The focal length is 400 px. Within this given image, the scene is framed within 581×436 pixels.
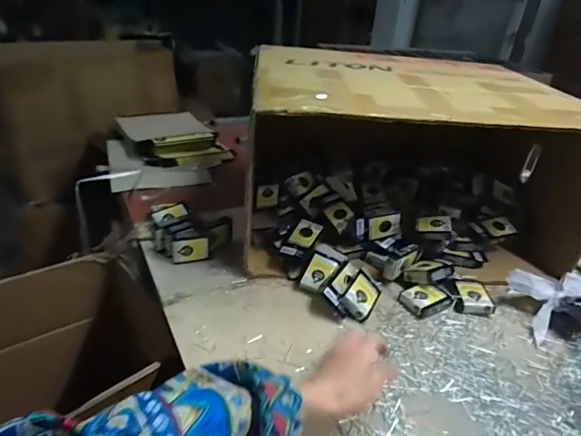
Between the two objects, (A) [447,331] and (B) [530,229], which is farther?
(B) [530,229]

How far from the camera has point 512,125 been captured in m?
0.602

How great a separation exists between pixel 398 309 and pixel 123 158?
32.79 inches

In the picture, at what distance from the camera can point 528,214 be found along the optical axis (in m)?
0.837

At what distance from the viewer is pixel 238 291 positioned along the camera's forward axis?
0.675 metres

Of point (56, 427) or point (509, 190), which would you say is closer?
point (56, 427)

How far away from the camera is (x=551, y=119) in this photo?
23.87 inches

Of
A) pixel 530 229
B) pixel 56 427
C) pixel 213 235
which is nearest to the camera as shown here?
pixel 56 427

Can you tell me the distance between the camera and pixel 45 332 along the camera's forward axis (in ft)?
2.586

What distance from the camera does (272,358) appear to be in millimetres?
569

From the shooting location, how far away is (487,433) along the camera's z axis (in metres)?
0.486

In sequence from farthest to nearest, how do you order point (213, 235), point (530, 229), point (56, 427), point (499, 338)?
point (530, 229)
point (213, 235)
point (499, 338)
point (56, 427)

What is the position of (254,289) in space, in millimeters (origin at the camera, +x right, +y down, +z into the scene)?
(-62, 122, 680)

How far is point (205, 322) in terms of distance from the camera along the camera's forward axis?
0.605m

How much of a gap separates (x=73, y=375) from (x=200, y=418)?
695 mm

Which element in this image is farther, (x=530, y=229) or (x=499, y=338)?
(x=530, y=229)

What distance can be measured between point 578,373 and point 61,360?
0.943m

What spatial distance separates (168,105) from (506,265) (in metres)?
1.363

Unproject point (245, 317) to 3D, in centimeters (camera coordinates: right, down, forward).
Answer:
(-7.0, 15.5, 62.2)

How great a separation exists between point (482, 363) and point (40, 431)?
54.8 cm

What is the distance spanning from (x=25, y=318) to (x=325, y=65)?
0.749 m

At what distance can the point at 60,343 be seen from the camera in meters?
0.823

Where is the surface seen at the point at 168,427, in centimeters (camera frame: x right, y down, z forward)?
(-9.4, 16.2, 30.7)
